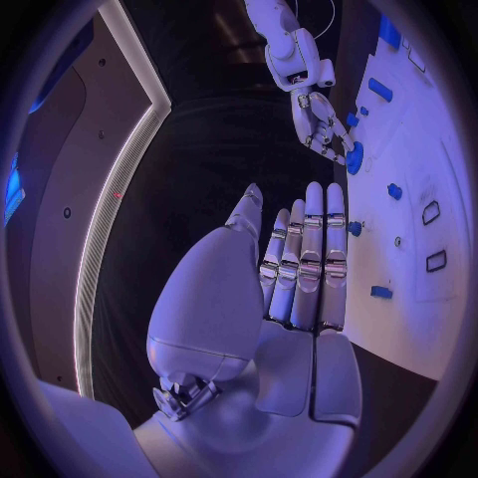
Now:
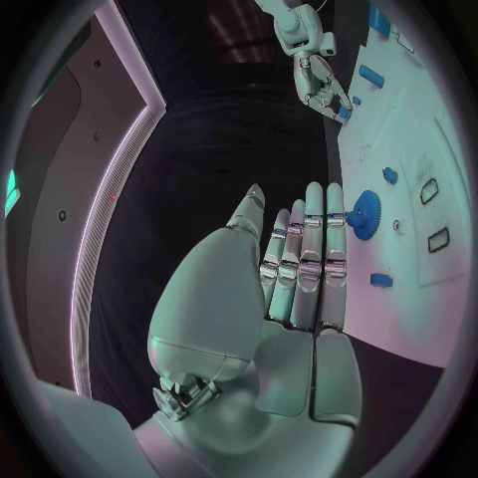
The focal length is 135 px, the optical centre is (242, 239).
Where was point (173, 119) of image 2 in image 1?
[178, 117]
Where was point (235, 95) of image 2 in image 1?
[240, 95]
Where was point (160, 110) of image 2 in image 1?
[166, 108]
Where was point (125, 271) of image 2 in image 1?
[129, 269]
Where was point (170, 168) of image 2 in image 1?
[175, 168]
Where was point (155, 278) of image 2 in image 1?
[159, 277]
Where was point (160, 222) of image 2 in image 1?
[165, 221]
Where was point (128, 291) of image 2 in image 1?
[132, 288]
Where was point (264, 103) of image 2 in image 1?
[269, 104]
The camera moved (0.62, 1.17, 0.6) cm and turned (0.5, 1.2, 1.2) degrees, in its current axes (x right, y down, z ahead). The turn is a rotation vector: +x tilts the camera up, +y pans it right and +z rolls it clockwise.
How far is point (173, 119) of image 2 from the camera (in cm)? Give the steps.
Same point in image 1: (178, 117)
Lens distortion: too large to triangulate
Depth ≈ 91.3 cm
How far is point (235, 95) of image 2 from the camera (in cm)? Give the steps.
Same point in image 1: (240, 95)
Lens distortion: small
With the camera's turn undone = (240, 95) rotated by (-0.5, -1.2, -1.2) degrees = (234, 97)
Shift in y = 97 - 95 = 2 px, too small to triangulate
Depth ≈ 82.9 cm
